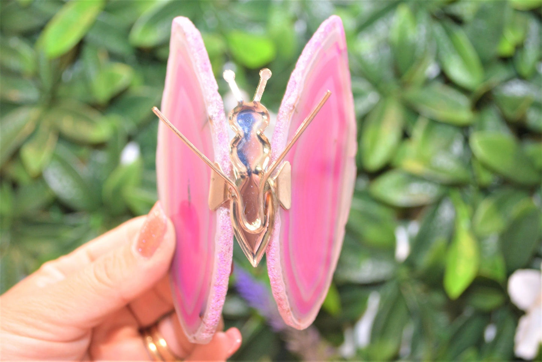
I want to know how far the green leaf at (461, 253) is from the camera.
0.274 meters

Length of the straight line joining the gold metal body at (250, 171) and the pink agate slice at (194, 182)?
0.027 meters

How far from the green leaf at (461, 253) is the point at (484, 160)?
0.047 meters

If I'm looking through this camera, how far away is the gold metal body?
0.149 meters

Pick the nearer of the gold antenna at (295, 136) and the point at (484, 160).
the gold antenna at (295, 136)

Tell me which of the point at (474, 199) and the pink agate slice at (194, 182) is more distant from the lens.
the point at (474, 199)

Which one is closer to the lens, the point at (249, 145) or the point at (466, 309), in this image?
the point at (249, 145)

